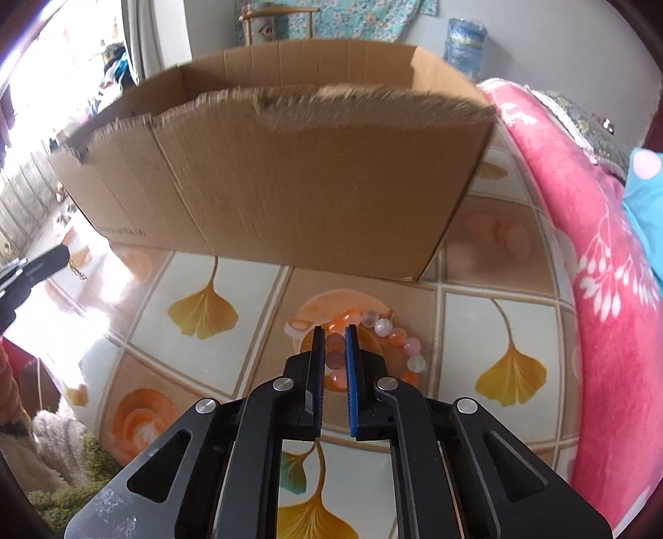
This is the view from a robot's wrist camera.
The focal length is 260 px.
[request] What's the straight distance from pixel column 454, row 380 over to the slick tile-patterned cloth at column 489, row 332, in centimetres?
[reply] I get 3.7 cm.
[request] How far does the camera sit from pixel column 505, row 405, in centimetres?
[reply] It's 10.3 cm away.
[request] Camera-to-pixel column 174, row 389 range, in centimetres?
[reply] Depth: 11.2 cm.
